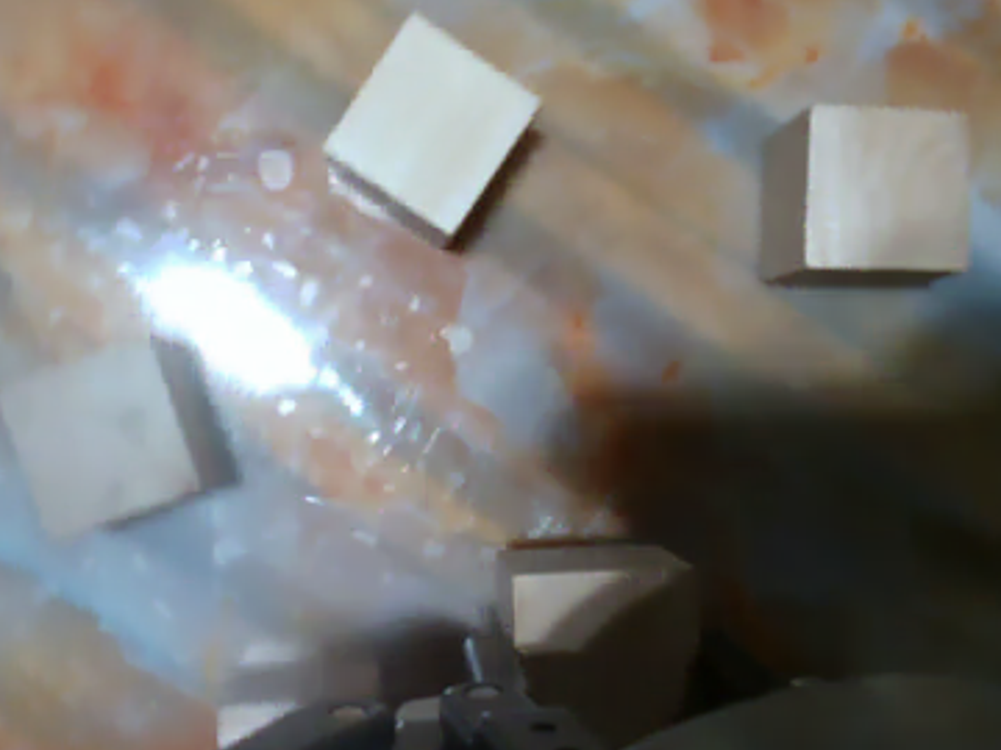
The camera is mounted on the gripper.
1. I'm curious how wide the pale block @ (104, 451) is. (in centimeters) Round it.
Maybe 3 centimeters.
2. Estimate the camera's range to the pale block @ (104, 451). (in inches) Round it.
Roughly 9 inches from the viewpoint.
